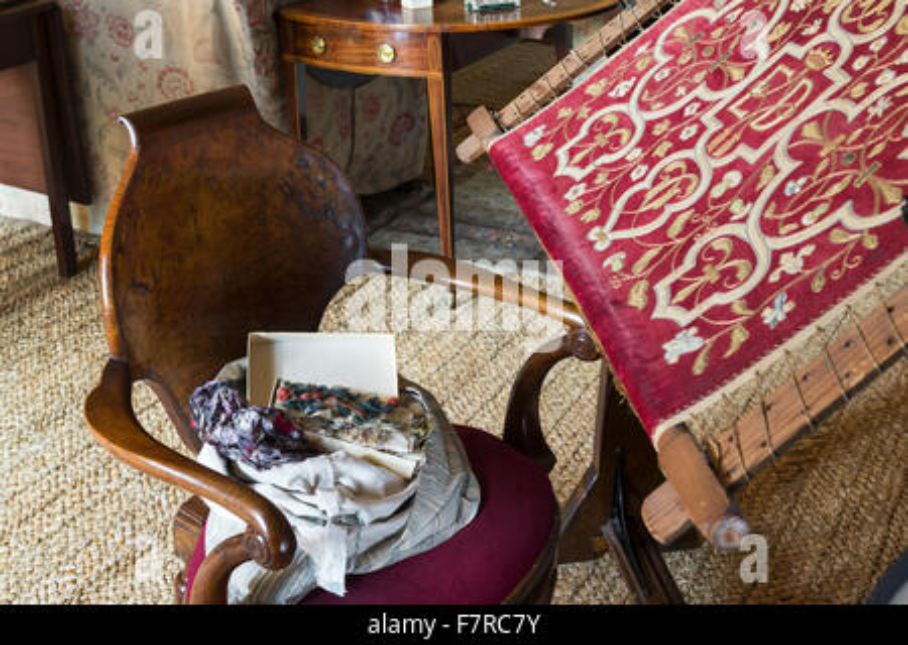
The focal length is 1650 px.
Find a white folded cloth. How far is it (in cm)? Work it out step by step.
Location: (348, 514)
Opposite edges: (206, 549), (477, 484)
Apparent span = sqrt((477 - 206)**2 + (549 - 484)**2) = 279 px
Real span ~ 34.5 cm
Depth = focal length * real span / apparent span = 1650 * 34.5 / 279 = 204.0 cm
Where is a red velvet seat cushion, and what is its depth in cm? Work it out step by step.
Location: (469, 549)
Opposite edges: (190, 589), (553, 496)
Apparent span = sqrt((553 - 190)**2 + (589 - 496)**2) = 375 px
Real span ~ 47.6 cm
Depth = focal length * real span / apparent span = 1650 * 47.6 / 375 = 209.4 cm
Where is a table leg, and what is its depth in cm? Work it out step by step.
Location: (53, 154)
Opposite edges: (37, 19), (67, 277)
Apparent span = sqrt((67 - 37)**2 + (277 - 19)**2) = 260 px
Real span ~ 57.4 cm
Depth = focal length * real span / apparent span = 1650 * 57.4 / 260 = 364.3 cm
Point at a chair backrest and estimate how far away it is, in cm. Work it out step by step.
Location: (218, 240)
Opposite edges: (158, 394), (267, 127)
Apparent span = sqrt((267 - 158)**2 + (394 - 127)**2) = 288 px
Real span ~ 39.5 cm
Depth = focal length * real span / apparent span = 1650 * 39.5 / 288 = 226.3 cm
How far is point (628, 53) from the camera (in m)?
2.35
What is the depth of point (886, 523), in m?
2.85
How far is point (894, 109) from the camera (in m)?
2.03
